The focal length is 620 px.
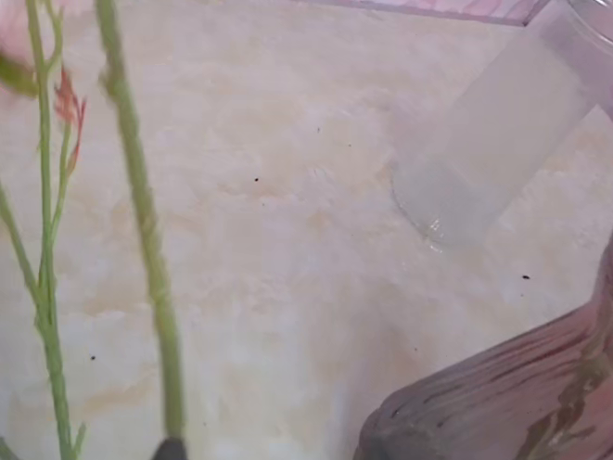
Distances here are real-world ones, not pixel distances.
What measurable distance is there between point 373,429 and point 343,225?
0.158 meters

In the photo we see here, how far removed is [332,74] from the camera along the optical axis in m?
0.590

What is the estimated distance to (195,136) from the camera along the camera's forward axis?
1.542 feet

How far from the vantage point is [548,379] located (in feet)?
0.914

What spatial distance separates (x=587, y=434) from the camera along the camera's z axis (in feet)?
0.871

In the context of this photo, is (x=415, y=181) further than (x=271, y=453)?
Yes

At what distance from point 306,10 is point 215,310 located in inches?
13.86

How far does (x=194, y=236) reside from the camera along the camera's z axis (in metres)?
0.423

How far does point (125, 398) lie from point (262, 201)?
16.7 cm

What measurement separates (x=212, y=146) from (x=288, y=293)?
4.82 inches

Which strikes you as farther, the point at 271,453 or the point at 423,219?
the point at 423,219

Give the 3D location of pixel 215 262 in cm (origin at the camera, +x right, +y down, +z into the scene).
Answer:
(-6.2, 1.8, 42.0)

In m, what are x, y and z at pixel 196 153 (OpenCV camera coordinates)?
(-0.085, -0.055, 0.461)

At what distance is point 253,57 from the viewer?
552 mm

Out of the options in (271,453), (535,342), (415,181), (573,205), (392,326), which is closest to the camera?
(535,342)

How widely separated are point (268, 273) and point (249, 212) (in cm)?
4.7

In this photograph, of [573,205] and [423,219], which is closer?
[423,219]

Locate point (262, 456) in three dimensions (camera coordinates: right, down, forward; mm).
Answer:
(-26, 114, 368)

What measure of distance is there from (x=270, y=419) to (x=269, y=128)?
22.1 cm

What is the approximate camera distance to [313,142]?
0.525 metres

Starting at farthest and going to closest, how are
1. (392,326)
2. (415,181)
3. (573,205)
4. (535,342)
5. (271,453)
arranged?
(573,205) > (415,181) > (392,326) > (271,453) > (535,342)

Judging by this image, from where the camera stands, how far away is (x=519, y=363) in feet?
0.959

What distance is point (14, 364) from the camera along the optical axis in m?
0.332
